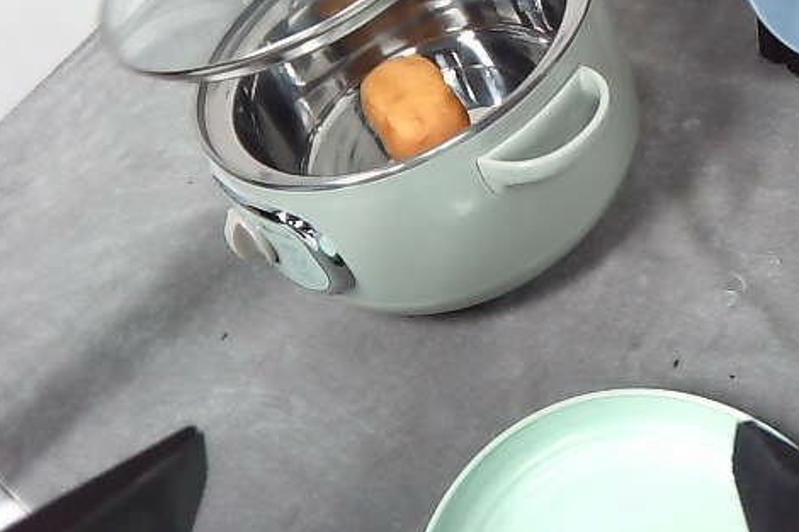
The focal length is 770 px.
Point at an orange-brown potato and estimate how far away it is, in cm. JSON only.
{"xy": [408, 101], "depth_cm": 44.3}
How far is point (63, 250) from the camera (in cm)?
64.0
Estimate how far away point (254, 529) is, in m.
0.426
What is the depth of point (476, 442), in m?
0.410
